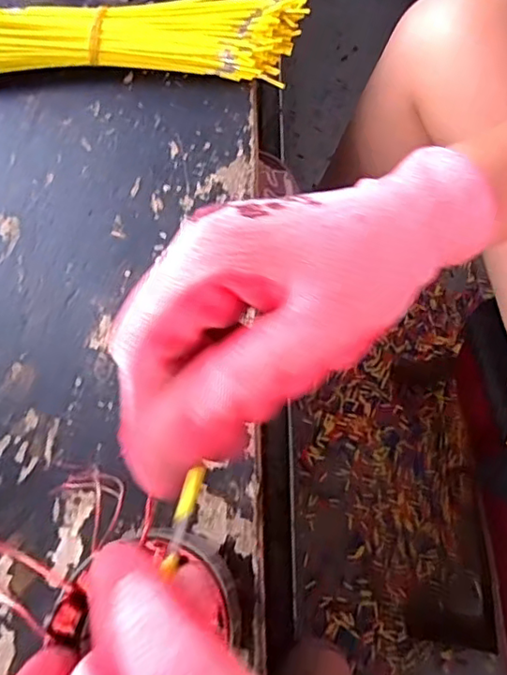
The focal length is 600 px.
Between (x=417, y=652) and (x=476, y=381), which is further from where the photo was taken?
(x=417, y=652)

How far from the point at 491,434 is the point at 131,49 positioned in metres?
0.44

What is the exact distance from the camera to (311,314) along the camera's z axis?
0.610 feet

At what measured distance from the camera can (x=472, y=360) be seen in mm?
570

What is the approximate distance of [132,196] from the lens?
410mm

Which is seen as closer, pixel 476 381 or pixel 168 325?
pixel 168 325

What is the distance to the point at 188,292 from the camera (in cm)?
18.5

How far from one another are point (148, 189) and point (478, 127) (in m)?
0.25

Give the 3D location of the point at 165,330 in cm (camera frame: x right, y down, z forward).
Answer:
(-2.4, -0.5, 18.6)

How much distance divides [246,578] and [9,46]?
37.2 centimetres

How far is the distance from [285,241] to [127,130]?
27.9 cm

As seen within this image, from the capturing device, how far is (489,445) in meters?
0.54

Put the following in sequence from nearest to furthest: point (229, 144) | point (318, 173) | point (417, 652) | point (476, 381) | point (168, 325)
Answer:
point (168, 325) → point (229, 144) → point (476, 381) → point (417, 652) → point (318, 173)

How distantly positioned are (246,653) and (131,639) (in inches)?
7.90

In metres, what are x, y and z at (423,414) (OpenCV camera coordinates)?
(0.255, 0.103, 0.892)

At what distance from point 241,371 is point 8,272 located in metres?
0.28

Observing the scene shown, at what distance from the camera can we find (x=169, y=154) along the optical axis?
410 millimetres

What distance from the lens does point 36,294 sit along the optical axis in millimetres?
410

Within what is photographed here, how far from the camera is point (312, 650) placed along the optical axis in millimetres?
693

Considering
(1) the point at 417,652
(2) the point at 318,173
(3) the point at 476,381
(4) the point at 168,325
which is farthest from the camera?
(2) the point at 318,173

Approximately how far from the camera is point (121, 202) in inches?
16.15

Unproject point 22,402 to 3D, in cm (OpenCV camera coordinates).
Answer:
(-13.2, 3.0, 39.8)
